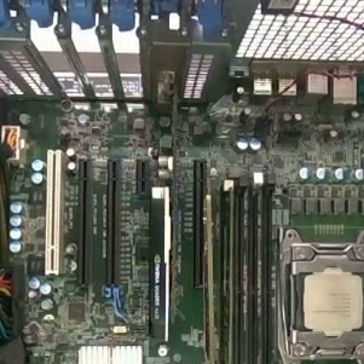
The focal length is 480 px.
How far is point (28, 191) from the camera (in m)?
0.34
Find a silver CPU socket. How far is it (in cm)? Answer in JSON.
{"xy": [331, 301], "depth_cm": 34.1}
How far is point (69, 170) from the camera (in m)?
0.34
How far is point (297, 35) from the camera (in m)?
0.28
